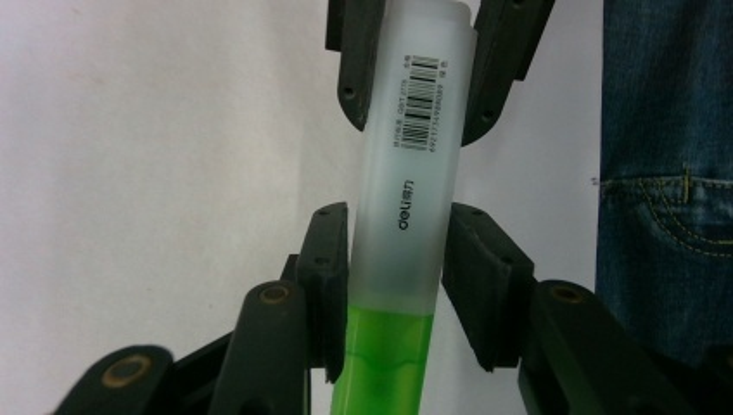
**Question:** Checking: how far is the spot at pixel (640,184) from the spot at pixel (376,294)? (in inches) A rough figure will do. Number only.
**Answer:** 7

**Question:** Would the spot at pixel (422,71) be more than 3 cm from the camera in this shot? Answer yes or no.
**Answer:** Yes

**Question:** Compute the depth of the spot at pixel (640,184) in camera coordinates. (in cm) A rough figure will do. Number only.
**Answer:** 19

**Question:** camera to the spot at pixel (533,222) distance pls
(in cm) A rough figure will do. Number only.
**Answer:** 15

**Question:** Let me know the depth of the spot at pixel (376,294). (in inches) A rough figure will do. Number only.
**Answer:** 3

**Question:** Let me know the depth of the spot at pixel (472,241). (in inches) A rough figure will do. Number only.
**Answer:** 3

